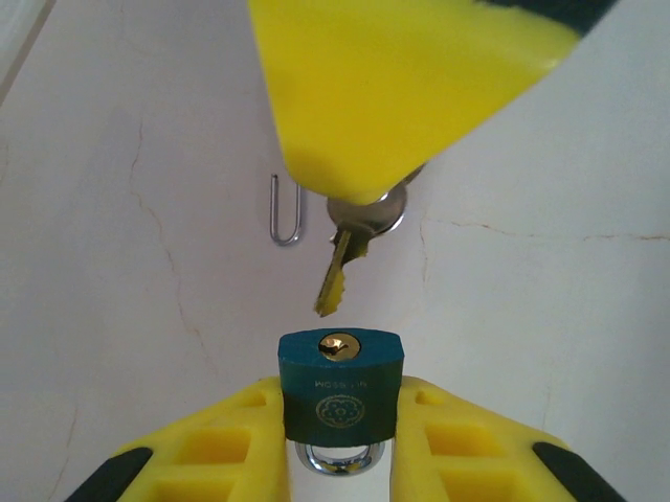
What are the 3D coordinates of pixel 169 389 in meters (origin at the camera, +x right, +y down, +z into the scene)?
(-0.107, 0.089, 0.262)

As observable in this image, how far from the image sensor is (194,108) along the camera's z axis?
330 millimetres

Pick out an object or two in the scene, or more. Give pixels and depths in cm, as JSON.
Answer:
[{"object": "small key", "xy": [343, 256], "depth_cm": 8.1}, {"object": "silver shackle", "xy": [332, 462], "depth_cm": 9.0}, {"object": "small dark teal padlock", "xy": [340, 389], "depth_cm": 7.9}, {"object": "pale table", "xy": [126, 272], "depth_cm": 30.4}, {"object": "round brass keyhole", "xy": [337, 345], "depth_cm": 8.2}]

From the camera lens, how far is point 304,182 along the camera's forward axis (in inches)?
2.67

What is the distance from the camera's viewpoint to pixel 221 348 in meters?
0.257

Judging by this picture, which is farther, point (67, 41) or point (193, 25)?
point (67, 41)

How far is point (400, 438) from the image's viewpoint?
68mm

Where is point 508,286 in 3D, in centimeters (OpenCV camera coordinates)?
(8.8, 1.8, 20.9)

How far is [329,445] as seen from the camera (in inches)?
3.29

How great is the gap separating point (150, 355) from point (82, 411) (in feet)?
0.215

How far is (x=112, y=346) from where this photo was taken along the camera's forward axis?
28.8cm

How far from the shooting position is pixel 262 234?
271mm

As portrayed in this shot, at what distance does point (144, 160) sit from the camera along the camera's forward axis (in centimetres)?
33.2

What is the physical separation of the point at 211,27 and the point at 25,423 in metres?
0.343

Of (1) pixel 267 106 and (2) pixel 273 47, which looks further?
(1) pixel 267 106

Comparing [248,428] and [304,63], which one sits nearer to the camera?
[304,63]

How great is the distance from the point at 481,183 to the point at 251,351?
0.166 m

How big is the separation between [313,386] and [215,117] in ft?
0.937
